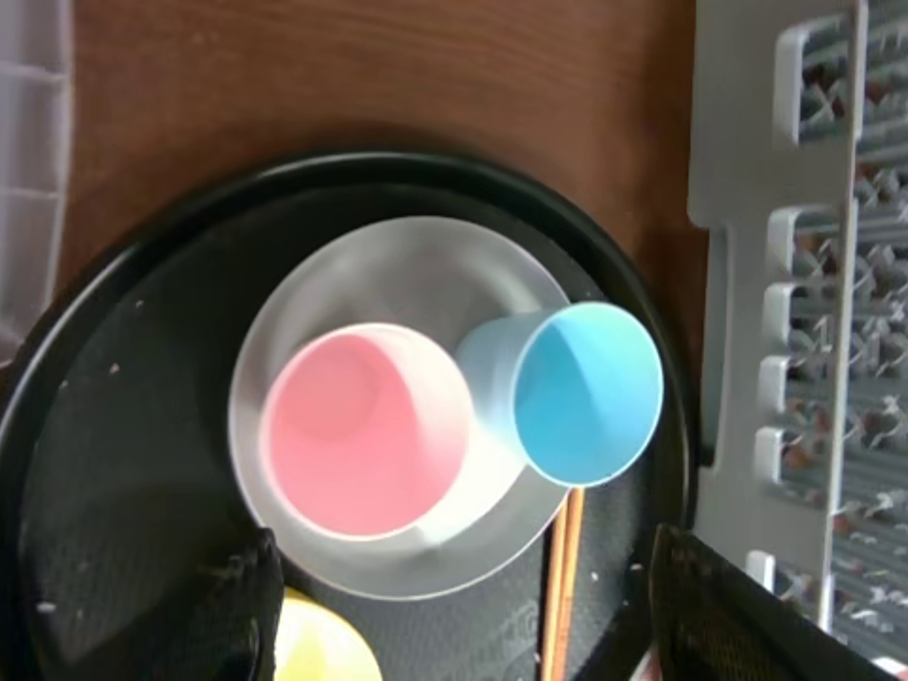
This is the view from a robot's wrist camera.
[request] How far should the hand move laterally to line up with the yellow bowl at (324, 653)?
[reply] 62mm left
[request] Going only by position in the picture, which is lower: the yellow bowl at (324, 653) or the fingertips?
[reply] The yellow bowl at (324, 653)
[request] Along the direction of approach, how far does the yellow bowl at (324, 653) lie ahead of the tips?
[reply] 104mm
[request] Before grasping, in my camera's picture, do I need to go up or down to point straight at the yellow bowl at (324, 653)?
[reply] Down
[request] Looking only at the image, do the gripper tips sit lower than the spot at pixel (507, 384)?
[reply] Yes
